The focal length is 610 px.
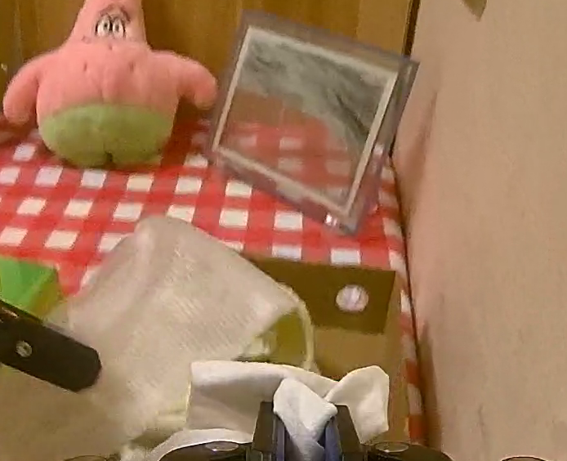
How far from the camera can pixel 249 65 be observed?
646mm

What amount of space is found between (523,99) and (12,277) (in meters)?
0.345

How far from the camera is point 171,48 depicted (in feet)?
2.466

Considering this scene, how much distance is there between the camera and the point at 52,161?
2.286ft

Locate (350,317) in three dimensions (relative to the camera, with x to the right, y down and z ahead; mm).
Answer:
(53, 69, 482)

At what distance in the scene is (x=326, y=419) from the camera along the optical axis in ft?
0.403

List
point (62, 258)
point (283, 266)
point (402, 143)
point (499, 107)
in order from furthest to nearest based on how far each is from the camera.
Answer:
point (402, 143)
point (62, 258)
point (283, 266)
point (499, 107)

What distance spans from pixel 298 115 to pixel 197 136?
0.190 meters

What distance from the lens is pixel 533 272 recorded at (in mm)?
269

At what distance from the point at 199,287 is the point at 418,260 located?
338 millimetres

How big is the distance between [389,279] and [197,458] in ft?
1.234

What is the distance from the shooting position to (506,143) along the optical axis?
329 mm

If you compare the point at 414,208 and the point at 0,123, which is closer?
the point at 414,208

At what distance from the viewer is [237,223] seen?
614mm

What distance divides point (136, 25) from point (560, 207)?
1.898 ft

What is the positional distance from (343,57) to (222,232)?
20.8 centimetres

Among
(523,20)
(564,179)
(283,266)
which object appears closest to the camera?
(564,179)

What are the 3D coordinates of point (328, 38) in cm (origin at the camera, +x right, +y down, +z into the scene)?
(4.4, -19.1, 58.6)

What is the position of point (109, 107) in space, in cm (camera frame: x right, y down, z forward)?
(-18.8, -13.4, 63.6)

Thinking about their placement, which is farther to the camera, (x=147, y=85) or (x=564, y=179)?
(x=147, y=85)

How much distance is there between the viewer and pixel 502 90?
34.3cm

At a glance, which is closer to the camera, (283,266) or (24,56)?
(283,266)

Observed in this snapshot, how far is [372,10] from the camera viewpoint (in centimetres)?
70.7
